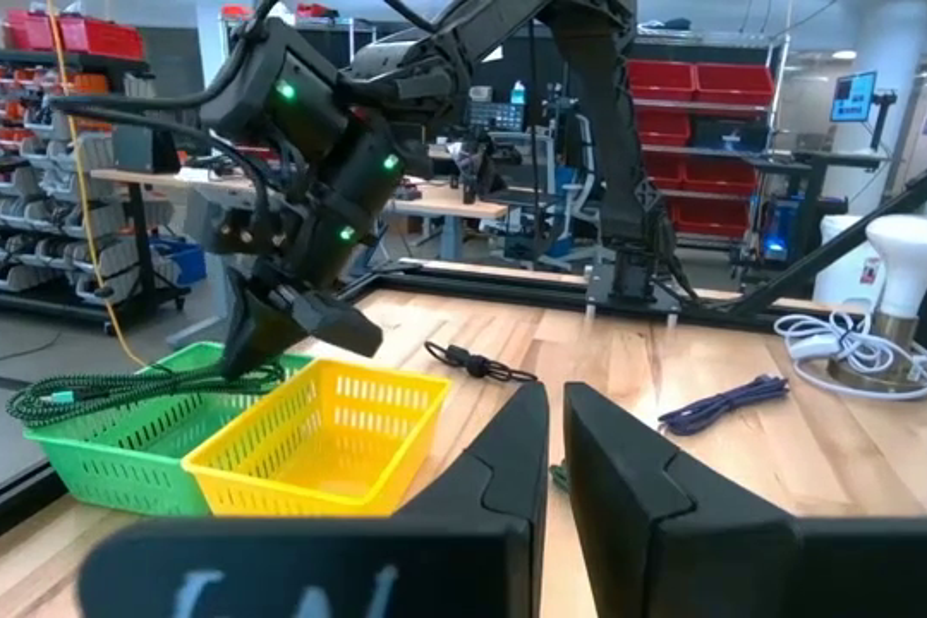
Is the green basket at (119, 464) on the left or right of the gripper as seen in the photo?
left
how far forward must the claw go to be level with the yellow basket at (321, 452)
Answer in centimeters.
approx. 27.4 cm
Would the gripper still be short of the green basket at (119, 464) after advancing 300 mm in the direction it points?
no
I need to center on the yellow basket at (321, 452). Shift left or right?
left
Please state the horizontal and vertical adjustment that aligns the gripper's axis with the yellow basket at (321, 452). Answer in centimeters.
left: 15.7 cm, then down: 19.4 cm
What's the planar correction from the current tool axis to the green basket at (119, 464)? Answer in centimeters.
left: 24.3 cm, then down: 14.1 cm
